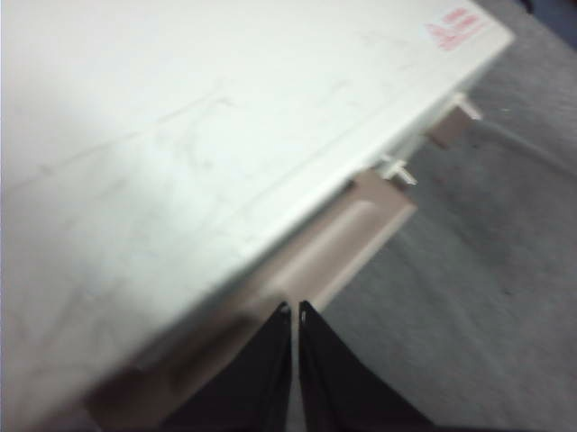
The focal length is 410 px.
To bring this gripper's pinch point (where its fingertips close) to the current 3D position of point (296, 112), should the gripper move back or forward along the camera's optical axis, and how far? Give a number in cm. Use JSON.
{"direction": "forward", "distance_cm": 3.8}

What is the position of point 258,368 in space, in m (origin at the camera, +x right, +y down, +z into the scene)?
(-0.008, 0.031, 0.083)

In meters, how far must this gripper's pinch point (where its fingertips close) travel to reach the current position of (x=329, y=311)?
0.231

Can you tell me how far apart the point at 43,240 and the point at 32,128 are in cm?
3.8

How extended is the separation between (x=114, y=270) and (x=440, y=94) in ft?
0.529

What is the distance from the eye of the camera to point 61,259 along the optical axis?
4.37 inches

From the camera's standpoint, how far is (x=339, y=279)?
0.146m

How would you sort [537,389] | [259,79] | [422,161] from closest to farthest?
[259,79] → [537,389] → [422,161]

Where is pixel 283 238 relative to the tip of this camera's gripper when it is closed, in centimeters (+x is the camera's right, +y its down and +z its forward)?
(-0.5, -2.2, 1.9)

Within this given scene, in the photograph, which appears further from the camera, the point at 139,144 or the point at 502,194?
the point at 502,194

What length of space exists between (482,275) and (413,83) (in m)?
0.288

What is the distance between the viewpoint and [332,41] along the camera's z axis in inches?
7.37

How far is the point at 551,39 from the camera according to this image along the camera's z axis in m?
0.704

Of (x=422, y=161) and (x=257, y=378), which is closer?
(x=257, y=378)

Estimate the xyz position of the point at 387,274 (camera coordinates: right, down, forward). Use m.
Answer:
(0.085, 0.054, 0.381)

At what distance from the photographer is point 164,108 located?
0.143 meters

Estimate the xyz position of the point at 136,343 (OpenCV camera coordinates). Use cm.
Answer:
(-4.2, 3.4, 10.8)

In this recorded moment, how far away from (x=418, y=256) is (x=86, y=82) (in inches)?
13.25

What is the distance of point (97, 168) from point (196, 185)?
30mm

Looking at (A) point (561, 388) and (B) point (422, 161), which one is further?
(B) point (422, 161)

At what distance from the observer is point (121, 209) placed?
122mm

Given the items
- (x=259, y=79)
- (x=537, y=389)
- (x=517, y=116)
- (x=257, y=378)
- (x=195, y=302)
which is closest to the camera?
(x=257, y=378)

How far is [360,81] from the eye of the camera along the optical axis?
18.0cm

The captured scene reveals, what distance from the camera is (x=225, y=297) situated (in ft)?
0.432

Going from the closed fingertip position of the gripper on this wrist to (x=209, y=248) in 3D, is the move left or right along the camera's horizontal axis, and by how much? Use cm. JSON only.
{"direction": "left", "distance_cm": 2.7}

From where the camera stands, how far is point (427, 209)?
1.426 feet

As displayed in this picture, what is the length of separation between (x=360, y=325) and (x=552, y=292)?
0.753ft
